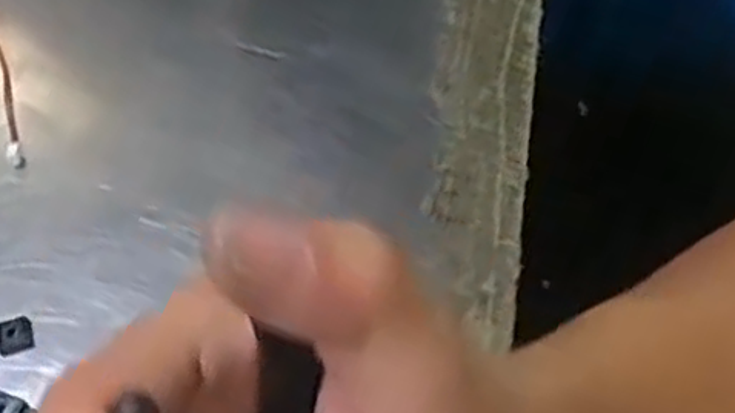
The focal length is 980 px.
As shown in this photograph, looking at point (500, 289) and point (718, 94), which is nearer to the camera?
point (500, 289)

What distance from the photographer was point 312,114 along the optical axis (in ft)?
1.417

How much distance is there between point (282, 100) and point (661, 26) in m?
0.884

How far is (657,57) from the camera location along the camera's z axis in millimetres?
1251

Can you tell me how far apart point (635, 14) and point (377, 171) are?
894 mm

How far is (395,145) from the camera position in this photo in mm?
420

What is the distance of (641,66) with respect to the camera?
126.1cm

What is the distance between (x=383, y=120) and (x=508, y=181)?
60 mm

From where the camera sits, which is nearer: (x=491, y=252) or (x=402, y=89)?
(x=491, y=252)

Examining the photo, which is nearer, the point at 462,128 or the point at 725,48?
the point at 462,128

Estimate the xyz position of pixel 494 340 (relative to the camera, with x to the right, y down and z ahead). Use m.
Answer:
(0.047, 0.051, 0.379)

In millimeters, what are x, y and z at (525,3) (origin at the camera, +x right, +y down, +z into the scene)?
(73, -96, 474)

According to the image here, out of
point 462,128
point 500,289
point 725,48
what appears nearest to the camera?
point 500,289

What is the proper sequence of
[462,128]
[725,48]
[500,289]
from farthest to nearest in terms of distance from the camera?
[725,48], [462,128], [500,289]

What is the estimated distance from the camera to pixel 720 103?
1300 mm

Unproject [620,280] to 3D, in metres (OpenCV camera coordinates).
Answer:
(0.358, 0.106, 1.449)

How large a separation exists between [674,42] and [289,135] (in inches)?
36.00

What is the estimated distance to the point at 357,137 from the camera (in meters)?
0.421

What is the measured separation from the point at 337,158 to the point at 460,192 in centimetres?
5.3

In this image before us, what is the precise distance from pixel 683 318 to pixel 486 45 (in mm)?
201

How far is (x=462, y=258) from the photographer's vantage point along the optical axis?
0.394m

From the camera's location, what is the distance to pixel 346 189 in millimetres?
408

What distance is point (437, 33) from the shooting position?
1.506ft
